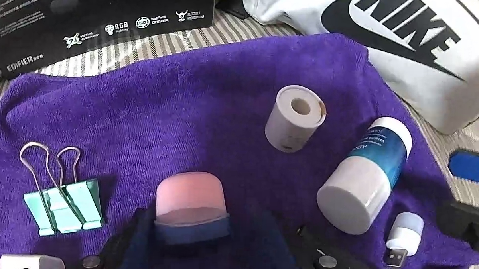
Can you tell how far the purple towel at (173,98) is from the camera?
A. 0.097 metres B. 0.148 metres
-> B
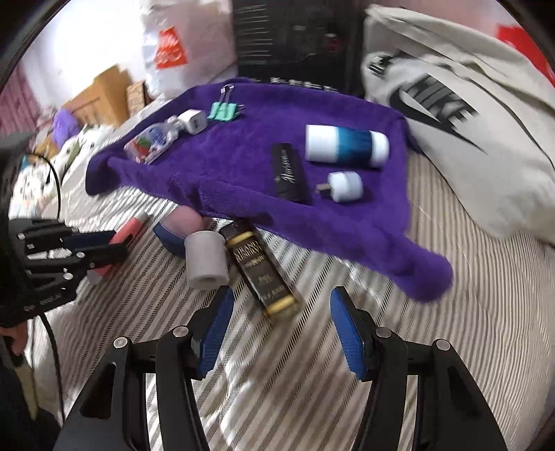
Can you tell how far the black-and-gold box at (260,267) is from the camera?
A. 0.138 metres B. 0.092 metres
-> A
